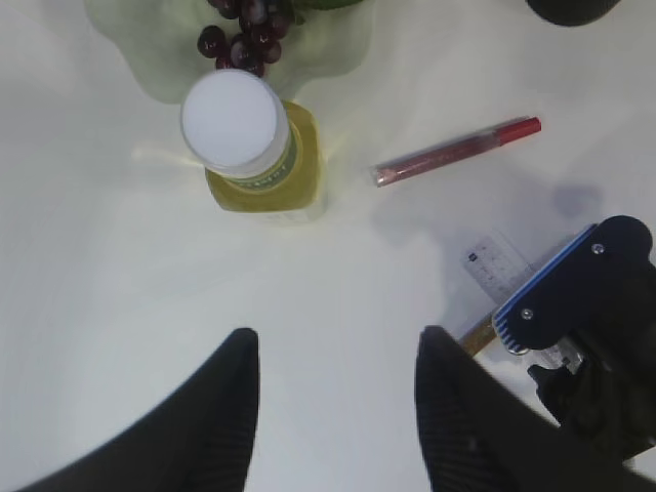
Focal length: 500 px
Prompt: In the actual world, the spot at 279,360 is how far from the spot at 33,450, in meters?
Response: Approx. 0.200 m.

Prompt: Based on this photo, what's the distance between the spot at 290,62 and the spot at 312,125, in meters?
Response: Approx. 0.151 m.

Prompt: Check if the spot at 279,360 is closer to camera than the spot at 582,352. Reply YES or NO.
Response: NO.

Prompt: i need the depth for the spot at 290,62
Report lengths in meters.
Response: Approx. 0.397 m.

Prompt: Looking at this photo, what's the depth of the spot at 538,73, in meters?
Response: Approx. 0.396 m.

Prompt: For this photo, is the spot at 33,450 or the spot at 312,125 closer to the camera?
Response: The spot at 312,125.

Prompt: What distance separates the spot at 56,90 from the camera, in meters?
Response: Approx. 0.405 m.

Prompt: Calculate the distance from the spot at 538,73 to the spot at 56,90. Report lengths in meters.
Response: Approx. 0.380 m.

